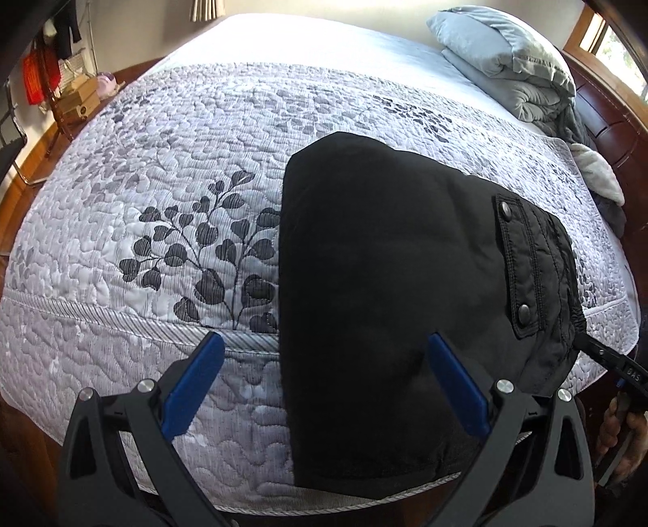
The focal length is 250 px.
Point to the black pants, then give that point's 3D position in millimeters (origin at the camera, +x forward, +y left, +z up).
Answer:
(389, 292), at (123, -32, -13)

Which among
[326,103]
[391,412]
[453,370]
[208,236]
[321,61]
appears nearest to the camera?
[453,370]

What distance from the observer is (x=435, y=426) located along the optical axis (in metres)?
0.100

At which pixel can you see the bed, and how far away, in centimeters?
(162, 170), 22.4 centimeters

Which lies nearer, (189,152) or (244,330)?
(244,330)

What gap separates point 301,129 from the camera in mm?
288

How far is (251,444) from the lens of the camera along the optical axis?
0.462 feet

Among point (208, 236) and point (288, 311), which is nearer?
point (288, 311)

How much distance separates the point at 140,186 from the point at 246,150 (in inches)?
5.15

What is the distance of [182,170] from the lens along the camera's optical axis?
0.750 ft

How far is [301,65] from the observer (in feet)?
1.432

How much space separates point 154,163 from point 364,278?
0.277 metres

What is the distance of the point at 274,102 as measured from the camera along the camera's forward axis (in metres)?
0.323

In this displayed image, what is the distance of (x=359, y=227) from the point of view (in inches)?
5.24

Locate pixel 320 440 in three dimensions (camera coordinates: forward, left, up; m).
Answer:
(0.099, 0.003, -0.084)

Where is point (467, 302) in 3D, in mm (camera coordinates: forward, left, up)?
(127, -81, -20)

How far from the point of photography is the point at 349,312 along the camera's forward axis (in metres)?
0.120

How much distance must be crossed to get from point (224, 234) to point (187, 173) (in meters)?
0.100

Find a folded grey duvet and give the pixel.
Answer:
[514,61]

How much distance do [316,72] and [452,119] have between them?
0.316 m
